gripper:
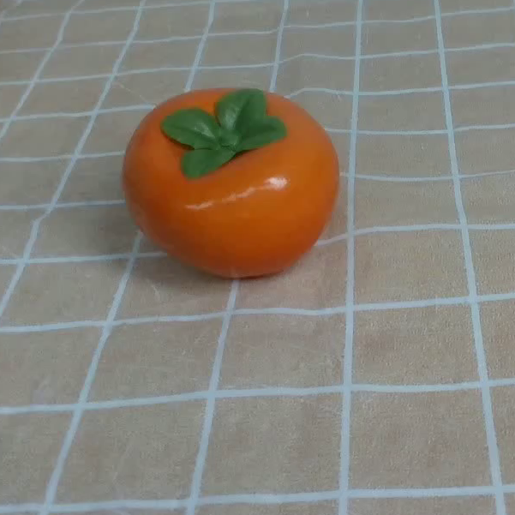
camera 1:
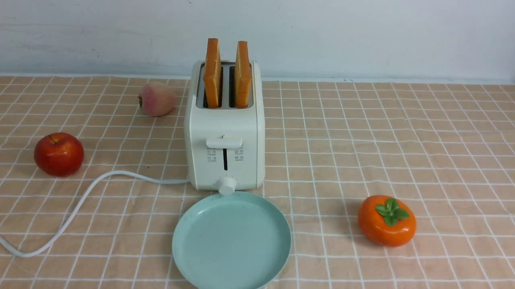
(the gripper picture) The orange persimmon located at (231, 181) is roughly 8.4 cm across.
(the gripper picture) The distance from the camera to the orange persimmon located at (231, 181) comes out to 29.1 cm.
